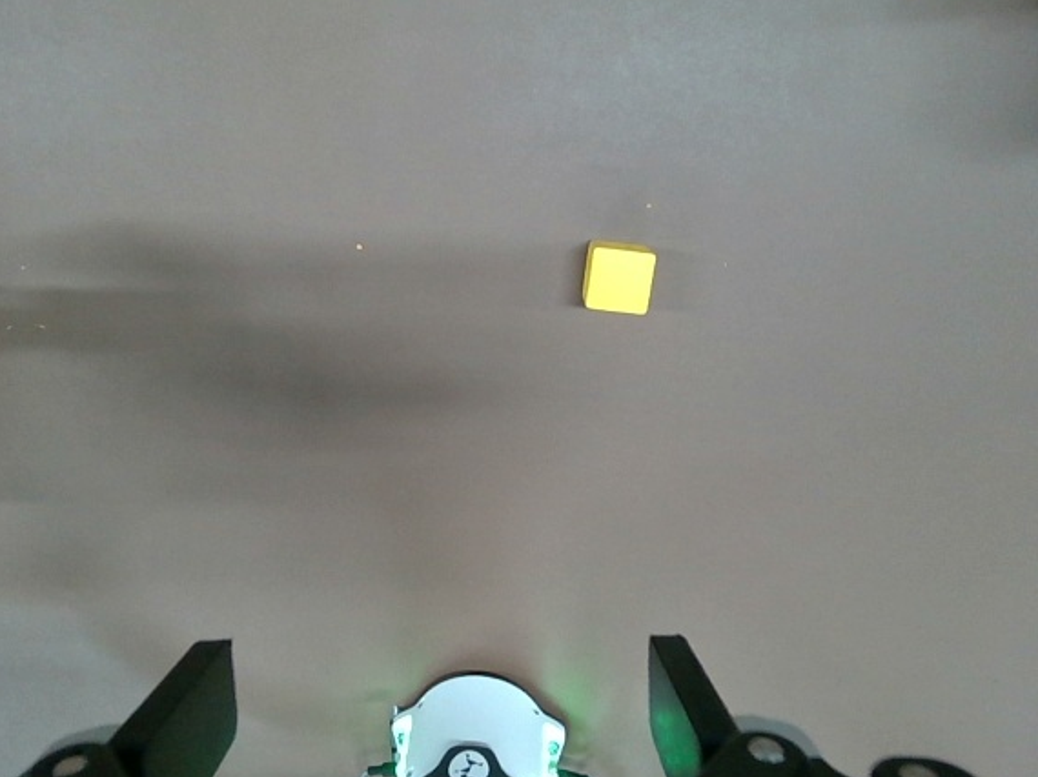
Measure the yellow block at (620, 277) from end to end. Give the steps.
Actual span ≈ 5.6 cm
Edge pixels: (582, 274), (653, 281)
Span in pixels = √((653 − 582)² + (281 − 274)²) = 71 px
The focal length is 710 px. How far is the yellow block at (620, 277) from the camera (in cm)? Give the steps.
Distance from the camera = focal length × actual span ÷ span in pixels = 710 × 5.6 ÷ 71 = 56.0 cm
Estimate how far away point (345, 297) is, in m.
0.63
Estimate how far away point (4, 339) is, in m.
0.66
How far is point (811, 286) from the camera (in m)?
0.60
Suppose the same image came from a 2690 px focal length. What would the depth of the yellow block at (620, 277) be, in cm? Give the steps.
Distance from the camera = focal length × actual span ÷ span in pixels = 2690 × 5.6 ÷ 71 = 212.2 cm
